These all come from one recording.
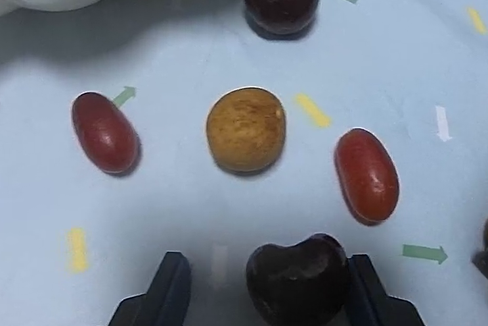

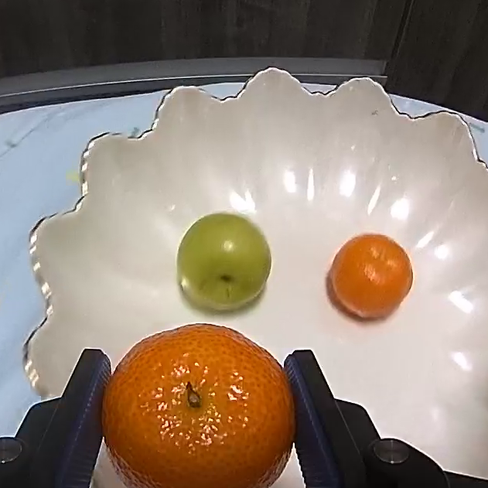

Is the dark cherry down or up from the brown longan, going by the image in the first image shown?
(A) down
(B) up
B
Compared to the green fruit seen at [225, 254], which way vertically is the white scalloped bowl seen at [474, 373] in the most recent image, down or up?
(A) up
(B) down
B
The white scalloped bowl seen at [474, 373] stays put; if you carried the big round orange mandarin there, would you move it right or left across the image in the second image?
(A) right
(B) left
A
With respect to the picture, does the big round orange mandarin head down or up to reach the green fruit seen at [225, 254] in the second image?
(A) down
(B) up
B
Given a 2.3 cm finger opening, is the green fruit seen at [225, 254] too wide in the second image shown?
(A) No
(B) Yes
B
